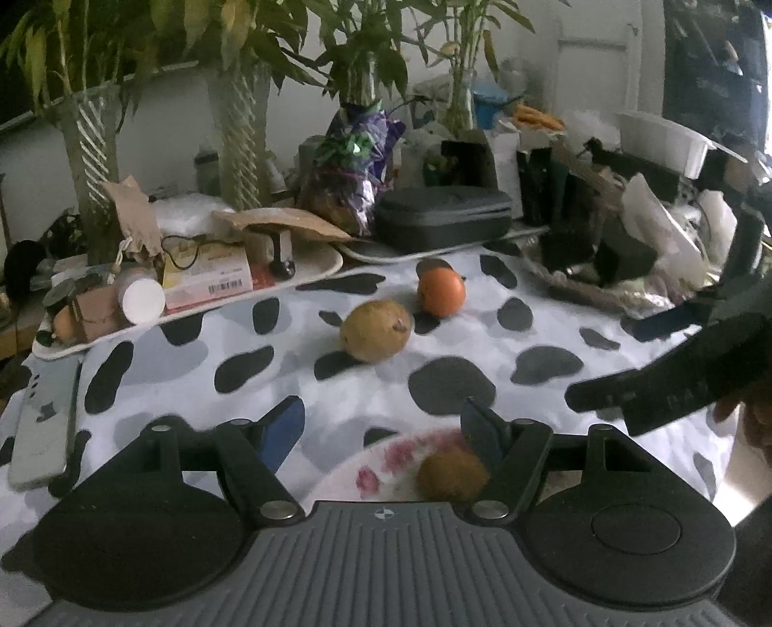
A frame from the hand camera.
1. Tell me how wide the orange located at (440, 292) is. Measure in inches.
1.9 in
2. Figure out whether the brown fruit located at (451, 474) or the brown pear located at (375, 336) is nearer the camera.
the brown fruit
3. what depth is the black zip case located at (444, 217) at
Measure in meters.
0.460 m
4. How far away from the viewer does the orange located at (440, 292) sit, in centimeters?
35.4 cm
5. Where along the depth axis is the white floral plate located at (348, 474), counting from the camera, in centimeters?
19.0 cm
